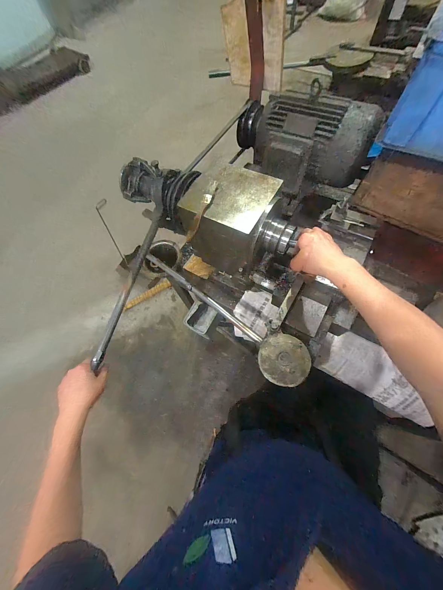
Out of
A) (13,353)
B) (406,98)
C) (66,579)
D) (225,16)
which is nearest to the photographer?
(66,579)

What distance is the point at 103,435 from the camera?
1190mm

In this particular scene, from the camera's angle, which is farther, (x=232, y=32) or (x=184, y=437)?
(x=184, y=437)

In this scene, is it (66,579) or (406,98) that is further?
(406,98)

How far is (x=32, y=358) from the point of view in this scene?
1.275 m

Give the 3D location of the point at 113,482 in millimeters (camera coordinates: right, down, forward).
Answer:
(-535, 929, 1099)

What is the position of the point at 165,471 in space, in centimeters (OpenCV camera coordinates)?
(-28.7, 89.9, 112.9)

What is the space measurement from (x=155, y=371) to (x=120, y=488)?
55.9cm

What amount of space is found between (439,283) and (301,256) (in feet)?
1.628

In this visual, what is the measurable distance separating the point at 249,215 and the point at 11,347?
4.667ft

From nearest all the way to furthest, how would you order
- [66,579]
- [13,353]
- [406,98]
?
1. [66,579]
2. [406,98]
3. [13,353]

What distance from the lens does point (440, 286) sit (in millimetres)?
610

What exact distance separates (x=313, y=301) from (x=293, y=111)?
0.507 m

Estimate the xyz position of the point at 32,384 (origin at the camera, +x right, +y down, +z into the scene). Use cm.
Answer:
(-115.2, 54.7, 134.9)

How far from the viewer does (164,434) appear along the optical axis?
4.007 feet

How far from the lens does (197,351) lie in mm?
1387

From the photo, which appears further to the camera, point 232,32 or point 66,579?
point 232,32

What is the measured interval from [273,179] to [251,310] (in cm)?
35.3

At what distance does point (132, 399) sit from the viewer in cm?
130.0

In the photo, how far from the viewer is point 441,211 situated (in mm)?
464

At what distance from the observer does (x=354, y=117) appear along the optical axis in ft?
1.715

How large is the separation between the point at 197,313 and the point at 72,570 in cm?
54.7

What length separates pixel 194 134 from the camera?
85.24 inches
